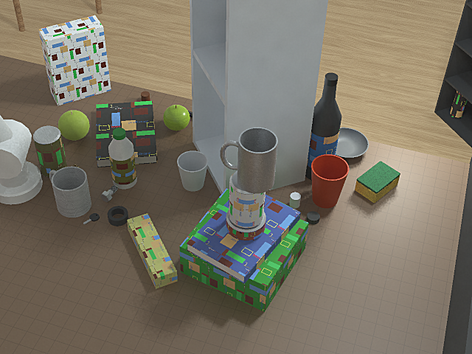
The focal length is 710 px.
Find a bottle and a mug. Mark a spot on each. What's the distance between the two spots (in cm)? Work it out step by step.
Bottle: pixel (122, 160), depth ~ 170.8 cm
Mug: pixel (71, 198), depth ~ 165.9 cm
Offset in the image plane ~ 14.4 cm
Depth offset = 170.8 - 165.9 = 4.9 cm
Straight-line distance = sqrt(offset in the image plane**2 + depth offset**2) = sqrt(14.4**2 + 4.9**2) = 15.2 cm
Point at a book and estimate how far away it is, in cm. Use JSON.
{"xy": [240, 251], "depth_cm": 149.6}
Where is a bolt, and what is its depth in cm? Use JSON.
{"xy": [108, 194], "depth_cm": 172.9}
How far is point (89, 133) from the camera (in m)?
1.919
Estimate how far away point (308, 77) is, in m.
1.574
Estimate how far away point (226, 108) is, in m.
1.551
